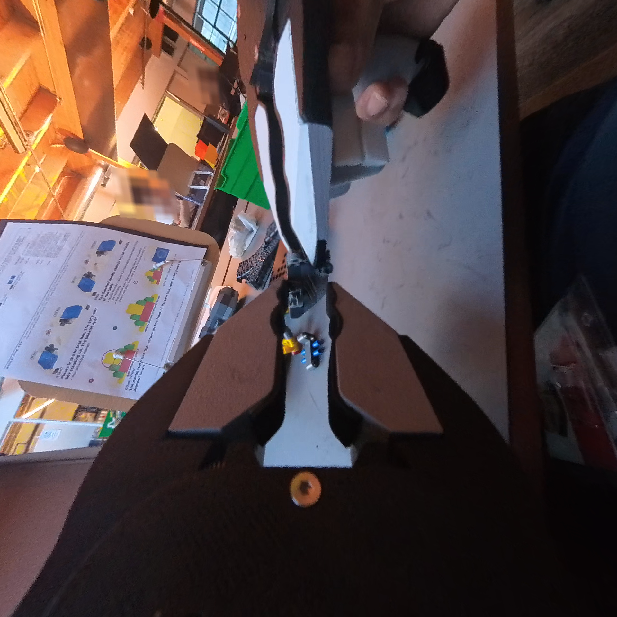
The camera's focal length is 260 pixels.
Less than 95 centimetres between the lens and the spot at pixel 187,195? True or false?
False
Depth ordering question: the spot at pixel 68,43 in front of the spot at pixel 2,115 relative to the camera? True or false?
False
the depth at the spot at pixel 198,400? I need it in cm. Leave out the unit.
7.1
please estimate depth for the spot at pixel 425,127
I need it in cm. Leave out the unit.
19.9
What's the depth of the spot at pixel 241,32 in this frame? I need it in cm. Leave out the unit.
15.5
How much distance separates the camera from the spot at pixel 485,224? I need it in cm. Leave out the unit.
13.6
